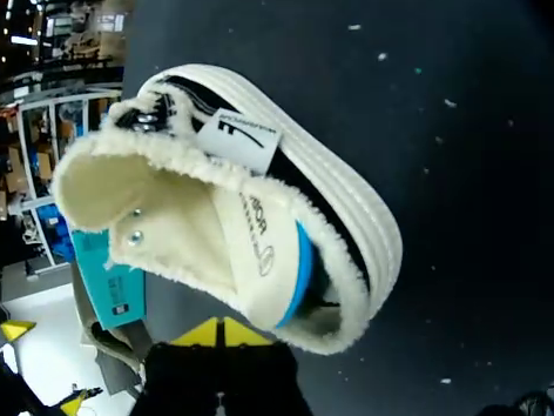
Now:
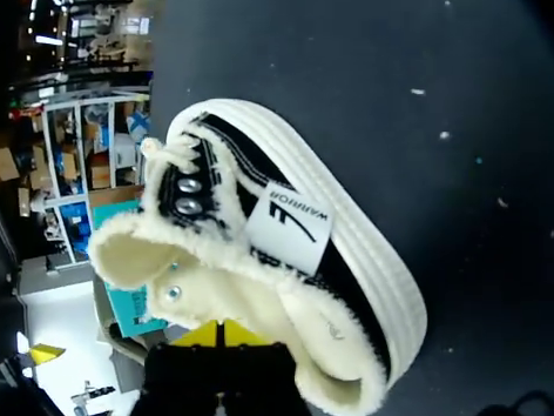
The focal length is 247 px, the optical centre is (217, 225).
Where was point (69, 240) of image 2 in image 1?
[47, 242]
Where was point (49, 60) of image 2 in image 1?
[25, 60]
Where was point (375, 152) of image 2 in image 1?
[318, 83]
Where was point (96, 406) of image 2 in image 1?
[86, 408]
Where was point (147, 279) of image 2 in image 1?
[109, 222]
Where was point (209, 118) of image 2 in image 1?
[171, 78]
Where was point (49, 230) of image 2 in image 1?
[27, 234]
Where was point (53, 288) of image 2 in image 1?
[34, 293]
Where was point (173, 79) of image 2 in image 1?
[143, 57]
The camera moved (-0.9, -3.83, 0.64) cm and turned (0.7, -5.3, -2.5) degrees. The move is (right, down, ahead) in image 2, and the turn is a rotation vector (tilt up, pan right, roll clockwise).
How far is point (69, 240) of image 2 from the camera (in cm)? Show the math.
In image 1: (47, 242)
Lens distortion: too large to triangulate
Estimated depth ≈ 323.8 cm
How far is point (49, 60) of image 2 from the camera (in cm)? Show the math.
In image 1: (25, 60)
Lens distortion: too large to triangulate
Estimated depth ≈ 273.2 cm
